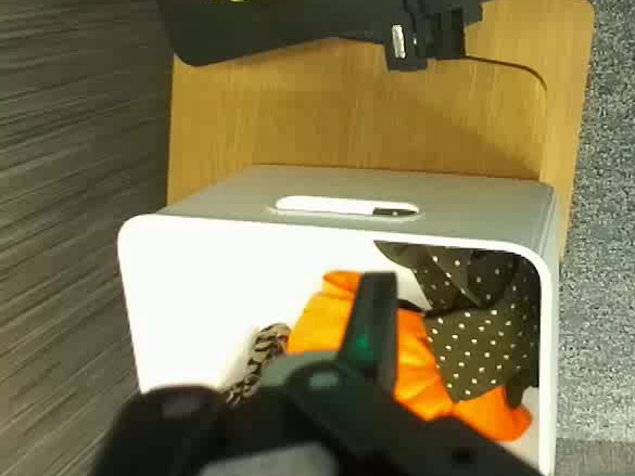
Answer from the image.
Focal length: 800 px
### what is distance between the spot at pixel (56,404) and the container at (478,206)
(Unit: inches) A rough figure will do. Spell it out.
nineteen inches

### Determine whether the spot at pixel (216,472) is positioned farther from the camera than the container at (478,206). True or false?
false

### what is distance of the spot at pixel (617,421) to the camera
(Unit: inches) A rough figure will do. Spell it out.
fifty-three inches

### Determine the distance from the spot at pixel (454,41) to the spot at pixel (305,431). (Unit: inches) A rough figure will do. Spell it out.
eighteen inches

